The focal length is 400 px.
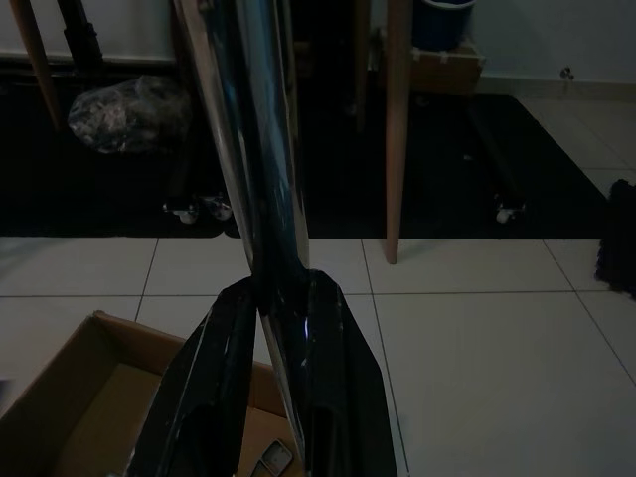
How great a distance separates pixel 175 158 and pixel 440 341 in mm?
905

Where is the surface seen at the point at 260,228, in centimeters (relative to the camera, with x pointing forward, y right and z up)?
(8.6, -1.2, 0.2)

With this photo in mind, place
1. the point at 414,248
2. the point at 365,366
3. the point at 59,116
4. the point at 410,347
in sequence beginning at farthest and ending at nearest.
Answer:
the point at 59,116 → the point at 414,248 → the point at 410,347 → the point at 365,366

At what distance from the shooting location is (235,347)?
0.258 feet

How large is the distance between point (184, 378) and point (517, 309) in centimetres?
99.6

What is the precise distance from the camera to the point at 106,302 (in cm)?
86.1

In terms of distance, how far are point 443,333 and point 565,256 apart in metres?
0.457

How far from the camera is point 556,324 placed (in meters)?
0.908

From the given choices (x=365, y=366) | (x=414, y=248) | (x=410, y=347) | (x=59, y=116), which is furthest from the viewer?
(x=59, y=116)

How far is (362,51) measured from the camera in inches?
44.34

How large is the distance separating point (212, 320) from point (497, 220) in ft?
3.745

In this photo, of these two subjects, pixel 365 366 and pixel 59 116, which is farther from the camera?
pixel 59 116

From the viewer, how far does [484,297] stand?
943mm

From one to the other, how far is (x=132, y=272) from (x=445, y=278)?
0.737 meters

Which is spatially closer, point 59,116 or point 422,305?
point 422,305

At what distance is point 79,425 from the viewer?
0.676 meters

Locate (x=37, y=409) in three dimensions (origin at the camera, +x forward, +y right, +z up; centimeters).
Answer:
(57.7, -40.3, -25.1)

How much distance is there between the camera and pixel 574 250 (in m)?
1.076

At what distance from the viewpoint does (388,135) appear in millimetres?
809

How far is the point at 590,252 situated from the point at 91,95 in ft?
4.945

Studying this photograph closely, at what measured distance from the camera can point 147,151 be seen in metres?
1.215

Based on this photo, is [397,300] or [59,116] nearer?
[397,300]

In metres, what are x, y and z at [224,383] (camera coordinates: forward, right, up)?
(0.071, -0.016, -0.026)
